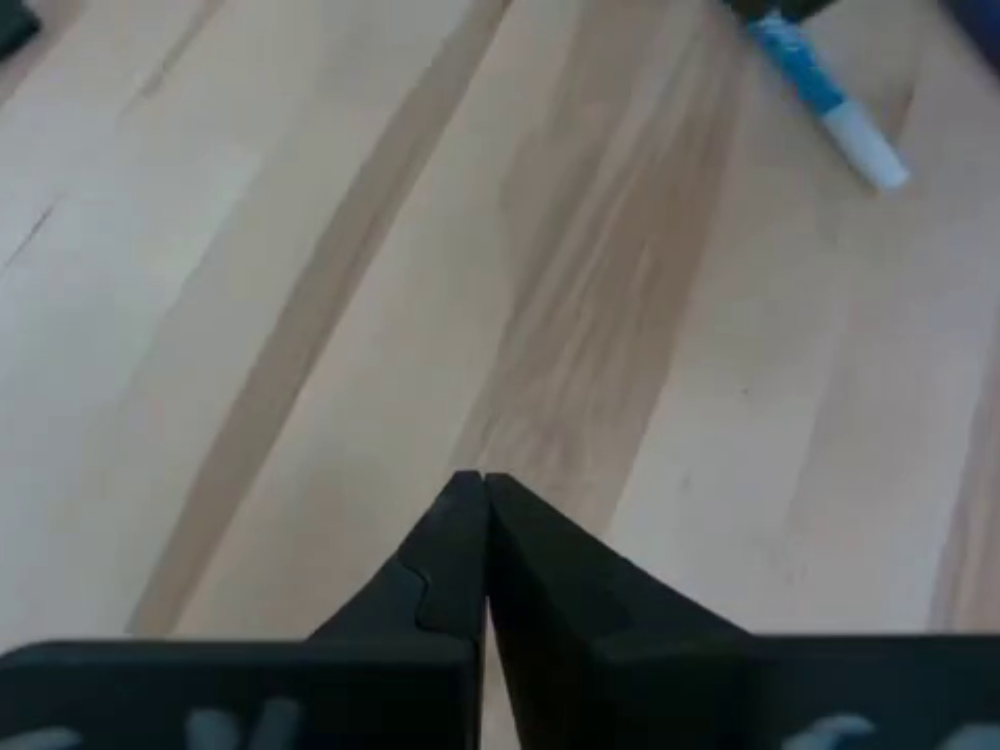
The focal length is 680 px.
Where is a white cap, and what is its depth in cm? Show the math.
Location: (865, 146)
Edges: (836, 109), (896, 186)
Size in the image = √((896 − 836)² + (186 − 109)²) = 98 px
Real size ≈ 3.1 cm
Depth = focal length × real size / size in the image = 680 × 3.1 / 98 = 21.5 cm
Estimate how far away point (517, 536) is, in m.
0.081
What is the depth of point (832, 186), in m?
0.209
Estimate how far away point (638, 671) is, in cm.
4.8
